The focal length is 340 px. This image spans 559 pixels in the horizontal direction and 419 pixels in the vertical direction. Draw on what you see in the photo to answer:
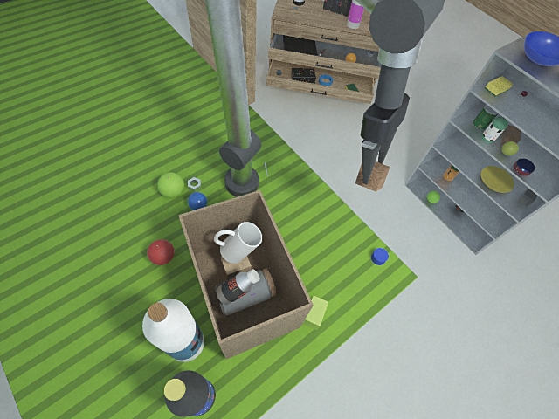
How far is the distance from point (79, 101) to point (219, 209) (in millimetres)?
805

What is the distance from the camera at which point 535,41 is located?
4.840 ft

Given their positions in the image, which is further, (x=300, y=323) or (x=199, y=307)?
(x=199, y=307)

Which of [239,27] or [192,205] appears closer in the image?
[239,27]

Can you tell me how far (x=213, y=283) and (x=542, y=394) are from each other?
1846 millimetres

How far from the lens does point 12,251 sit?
0.939 metres

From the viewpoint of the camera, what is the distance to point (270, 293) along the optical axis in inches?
34.27

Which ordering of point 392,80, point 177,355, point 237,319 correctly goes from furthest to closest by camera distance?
point 237,319
point 177,355
point 392,80

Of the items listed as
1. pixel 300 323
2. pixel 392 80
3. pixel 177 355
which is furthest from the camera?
pixel 300 323

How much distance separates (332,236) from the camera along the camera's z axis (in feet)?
3.389

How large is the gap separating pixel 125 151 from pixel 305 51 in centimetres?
172.5

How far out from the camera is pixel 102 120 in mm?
1200

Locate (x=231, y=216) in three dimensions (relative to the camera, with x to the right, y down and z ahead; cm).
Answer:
(-12.1, 1.9, 87.7)

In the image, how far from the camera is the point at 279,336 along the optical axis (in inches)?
34.30

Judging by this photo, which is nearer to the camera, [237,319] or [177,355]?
[177,355]

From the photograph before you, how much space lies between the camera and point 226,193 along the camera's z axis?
3.554 ft

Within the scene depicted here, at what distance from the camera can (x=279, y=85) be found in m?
2.550

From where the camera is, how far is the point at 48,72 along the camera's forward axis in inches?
51.23

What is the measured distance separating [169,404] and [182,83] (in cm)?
110.7

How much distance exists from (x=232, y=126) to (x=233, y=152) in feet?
0.265

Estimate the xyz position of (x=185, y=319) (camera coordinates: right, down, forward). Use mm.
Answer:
(-176, 207, 646)

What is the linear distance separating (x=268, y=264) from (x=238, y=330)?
19.3cm

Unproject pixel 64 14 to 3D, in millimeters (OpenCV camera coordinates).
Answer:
(-930, -843, 1487)
